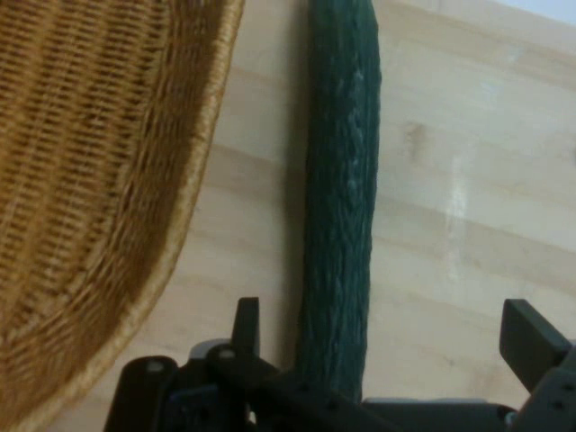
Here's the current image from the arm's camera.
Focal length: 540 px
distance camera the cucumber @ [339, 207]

10.6 inches

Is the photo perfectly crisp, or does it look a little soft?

The photo looks a little soft, with fine details slightly blurred.

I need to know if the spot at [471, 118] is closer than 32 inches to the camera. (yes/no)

Yes

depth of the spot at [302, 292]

10.7 inches

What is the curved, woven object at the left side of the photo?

It is a wicker basket.

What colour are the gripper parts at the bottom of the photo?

Black

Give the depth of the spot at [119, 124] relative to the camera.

11.9 inches

